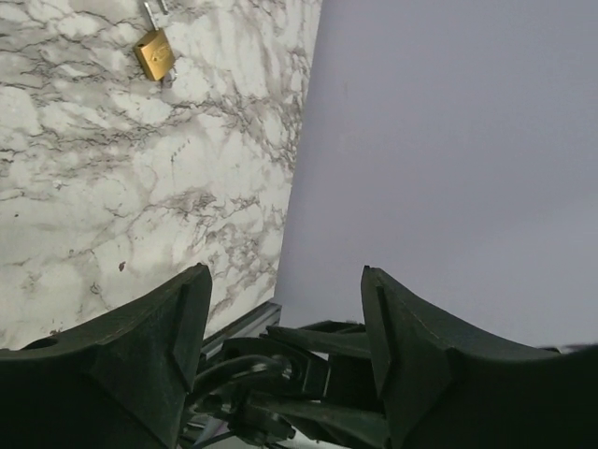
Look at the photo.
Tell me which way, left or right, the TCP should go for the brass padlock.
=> left
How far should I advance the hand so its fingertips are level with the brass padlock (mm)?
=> 243
